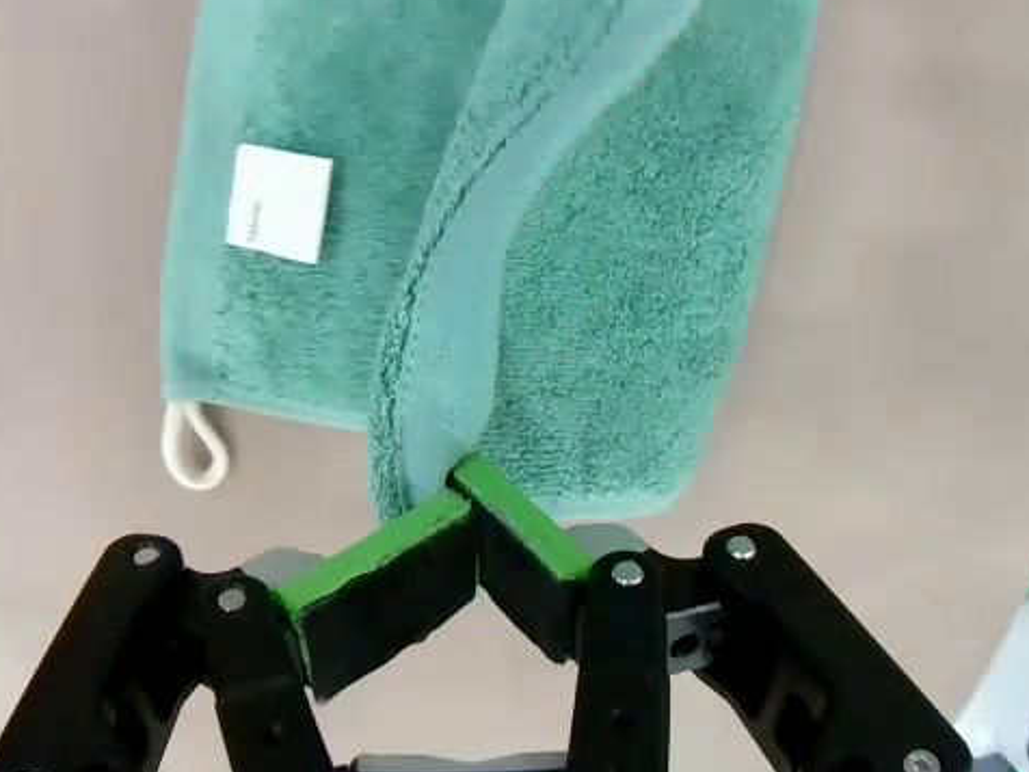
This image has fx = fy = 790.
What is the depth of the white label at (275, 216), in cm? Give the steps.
Physical size ≈ 3.1 cm
Edge pixels: (269, 253), (286, 152)
Apparent size = √((286 - 269)² + (253 - 152)²) = 102 px
Depth = focal length · physical size / apparent size = 790 · 3.1 / 102 = 24.0 cm
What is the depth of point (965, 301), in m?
0.26
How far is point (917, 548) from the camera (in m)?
0.28
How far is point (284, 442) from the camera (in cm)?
25.3
